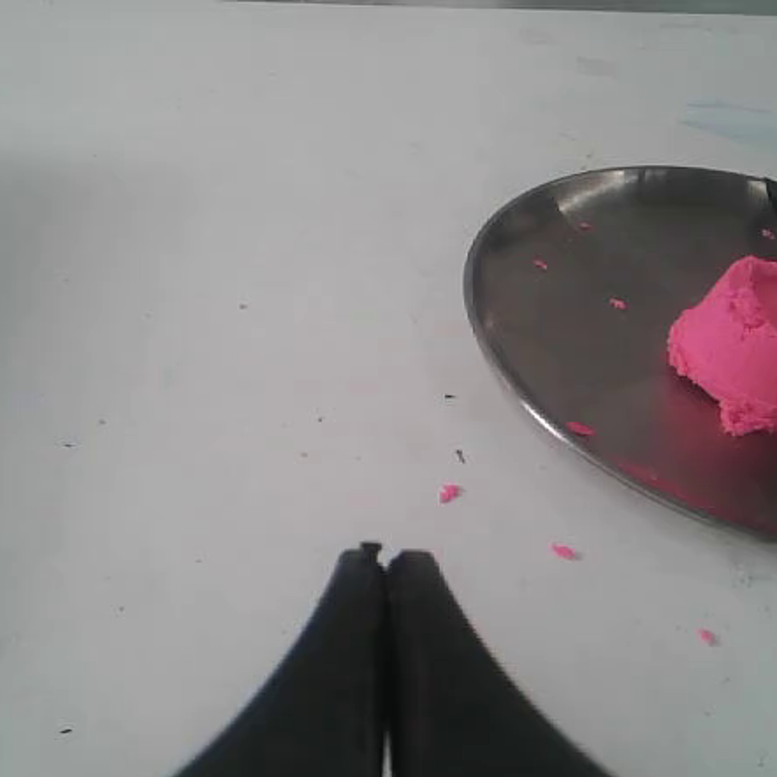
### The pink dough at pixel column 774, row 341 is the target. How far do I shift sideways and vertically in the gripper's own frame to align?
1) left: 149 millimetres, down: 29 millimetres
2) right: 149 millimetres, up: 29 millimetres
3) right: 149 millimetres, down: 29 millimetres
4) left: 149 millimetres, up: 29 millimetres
3

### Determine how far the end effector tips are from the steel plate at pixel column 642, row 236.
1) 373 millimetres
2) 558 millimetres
1

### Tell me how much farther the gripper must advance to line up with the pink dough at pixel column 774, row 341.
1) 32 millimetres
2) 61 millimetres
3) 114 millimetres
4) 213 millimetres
4

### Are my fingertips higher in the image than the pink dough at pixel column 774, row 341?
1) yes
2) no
2

